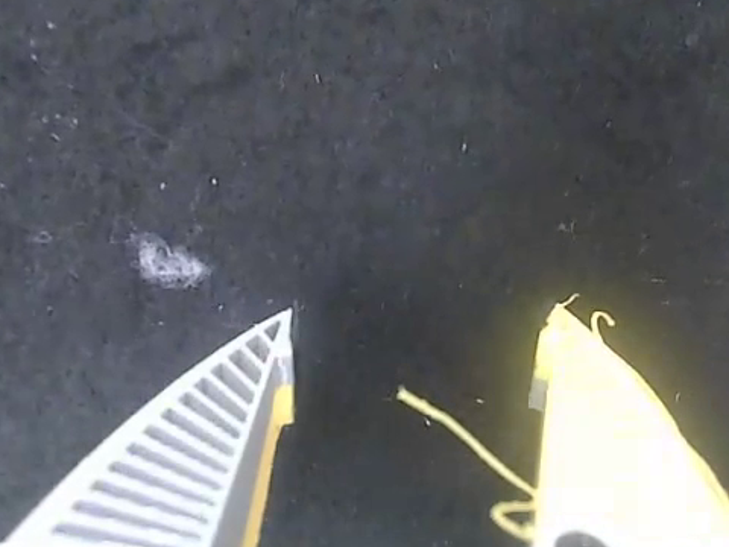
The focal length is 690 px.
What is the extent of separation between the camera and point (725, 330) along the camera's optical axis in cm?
16.1

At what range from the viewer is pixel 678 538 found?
0.257 ft

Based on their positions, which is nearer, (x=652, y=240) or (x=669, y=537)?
(x=669, y=537)

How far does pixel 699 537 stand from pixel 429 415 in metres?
0.077

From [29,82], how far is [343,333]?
0.267 feet

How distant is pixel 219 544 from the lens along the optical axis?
3.35 inches

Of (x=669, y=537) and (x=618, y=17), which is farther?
(x=618, y=17)

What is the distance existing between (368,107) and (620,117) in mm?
58

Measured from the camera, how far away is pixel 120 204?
0.141 m

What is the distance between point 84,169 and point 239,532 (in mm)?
83

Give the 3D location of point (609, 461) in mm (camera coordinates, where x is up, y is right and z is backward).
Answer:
(-24, 32, -91)

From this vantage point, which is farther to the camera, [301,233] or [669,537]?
[301,233]

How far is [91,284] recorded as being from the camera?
0.463ft

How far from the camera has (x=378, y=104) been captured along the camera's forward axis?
148 mm

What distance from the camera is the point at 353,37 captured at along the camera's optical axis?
0.147m

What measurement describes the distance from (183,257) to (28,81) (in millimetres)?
46

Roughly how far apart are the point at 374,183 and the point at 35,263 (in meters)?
0.070

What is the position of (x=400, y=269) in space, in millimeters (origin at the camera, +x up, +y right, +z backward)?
(1, 8, -150)

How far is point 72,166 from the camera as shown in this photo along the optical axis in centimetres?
14.0

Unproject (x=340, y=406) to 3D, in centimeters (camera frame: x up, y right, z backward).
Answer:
(-2.8, -0.5, -14.9)

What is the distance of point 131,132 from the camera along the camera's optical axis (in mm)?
141
